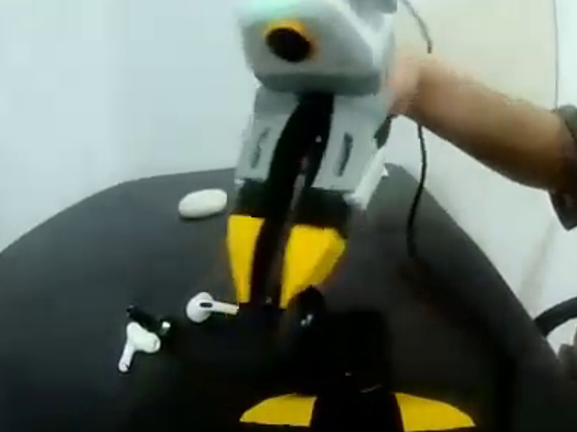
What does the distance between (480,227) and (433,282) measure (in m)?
0.585

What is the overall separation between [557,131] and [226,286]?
12.23 inches

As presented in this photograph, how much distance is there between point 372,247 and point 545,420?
199mm

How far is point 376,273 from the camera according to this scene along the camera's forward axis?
22.7cm

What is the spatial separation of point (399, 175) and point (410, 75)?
1.070ft

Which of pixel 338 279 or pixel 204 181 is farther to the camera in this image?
pixel 204 181

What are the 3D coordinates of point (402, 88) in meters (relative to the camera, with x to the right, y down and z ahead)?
(0.077, -0.093, 0.209)

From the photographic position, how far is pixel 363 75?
155 millimetres

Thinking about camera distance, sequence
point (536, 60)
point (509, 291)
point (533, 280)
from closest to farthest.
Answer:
1. point (509, 291)
2. point (536, 60)
3. point (533, 280)

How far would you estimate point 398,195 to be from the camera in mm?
411

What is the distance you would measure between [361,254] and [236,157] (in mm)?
499

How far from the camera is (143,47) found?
0.627m

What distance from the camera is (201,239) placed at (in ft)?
1.054

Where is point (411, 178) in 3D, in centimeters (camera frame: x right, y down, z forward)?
(19.8, -6.4, 49.7)

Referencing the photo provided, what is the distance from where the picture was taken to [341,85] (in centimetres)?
17.0

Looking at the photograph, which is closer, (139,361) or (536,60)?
(139,361)

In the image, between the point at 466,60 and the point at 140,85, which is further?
the point at 140,85

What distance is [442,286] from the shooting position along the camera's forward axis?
0.651 ft

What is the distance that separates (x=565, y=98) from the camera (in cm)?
53.6

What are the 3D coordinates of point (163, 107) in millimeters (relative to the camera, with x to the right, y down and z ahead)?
(-294, -248, 673)

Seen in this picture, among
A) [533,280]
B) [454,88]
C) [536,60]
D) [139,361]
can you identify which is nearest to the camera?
[139,361]

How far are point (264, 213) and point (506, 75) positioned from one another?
27.26 inches

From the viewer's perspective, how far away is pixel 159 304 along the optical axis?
213 millimetres
